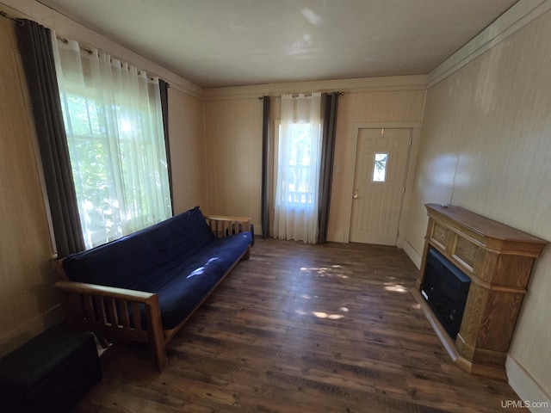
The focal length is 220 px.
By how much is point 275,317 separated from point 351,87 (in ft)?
11.6

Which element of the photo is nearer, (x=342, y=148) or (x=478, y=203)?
(x=478, y=203)

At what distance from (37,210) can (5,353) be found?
1079mm

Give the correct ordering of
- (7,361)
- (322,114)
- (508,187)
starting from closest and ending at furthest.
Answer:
(7,361) < (508,187) < (322,114)

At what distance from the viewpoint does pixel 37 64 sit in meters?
1.66

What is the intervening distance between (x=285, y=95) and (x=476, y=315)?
3665 mm

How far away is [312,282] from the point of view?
2.77 meters

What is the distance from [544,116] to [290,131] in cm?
289

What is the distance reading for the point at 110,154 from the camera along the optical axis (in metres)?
2.23

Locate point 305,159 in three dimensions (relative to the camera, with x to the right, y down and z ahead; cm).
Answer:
(52, -82, 384)

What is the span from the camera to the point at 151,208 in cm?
288

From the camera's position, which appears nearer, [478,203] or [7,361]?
[7,361]

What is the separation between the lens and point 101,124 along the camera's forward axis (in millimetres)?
2154

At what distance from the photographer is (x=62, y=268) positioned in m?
1.69

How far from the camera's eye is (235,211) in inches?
176

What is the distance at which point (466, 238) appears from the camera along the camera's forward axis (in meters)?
1.77

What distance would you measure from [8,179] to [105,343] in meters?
1.47

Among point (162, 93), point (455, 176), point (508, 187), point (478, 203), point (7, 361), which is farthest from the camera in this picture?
point (162, 93)

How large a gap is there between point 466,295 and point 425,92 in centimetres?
302

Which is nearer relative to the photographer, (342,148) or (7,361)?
(7,361)

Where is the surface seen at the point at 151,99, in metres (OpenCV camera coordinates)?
(-1.62, -1.39, 2.84)

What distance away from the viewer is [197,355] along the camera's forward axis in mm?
1735

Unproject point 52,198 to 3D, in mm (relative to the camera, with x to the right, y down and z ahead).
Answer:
(-1829, -67, 1791)
